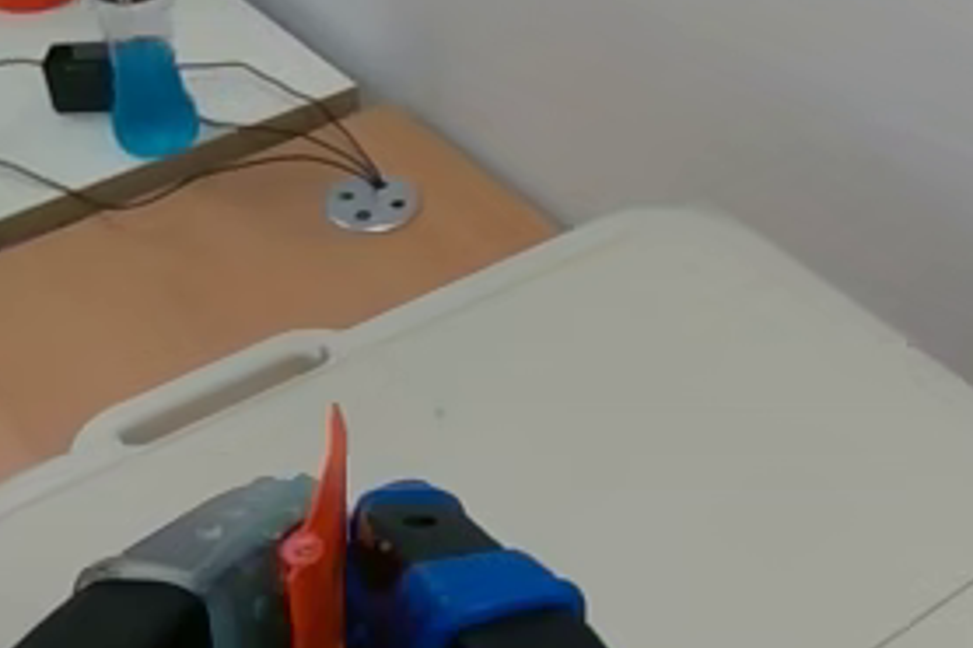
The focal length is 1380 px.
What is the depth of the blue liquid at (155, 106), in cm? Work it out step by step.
Physical size: about 9.1 cm
Edge pixels: (155, 40), (155, 155)
Size in the image = 155 - 40 = 115 px
Depth = focal length * physical size / size in the image = 1380 * 9.1 / 115 = 109.2 cm
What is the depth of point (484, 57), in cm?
104.3
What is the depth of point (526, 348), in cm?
63.7
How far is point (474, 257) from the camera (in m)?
1.039
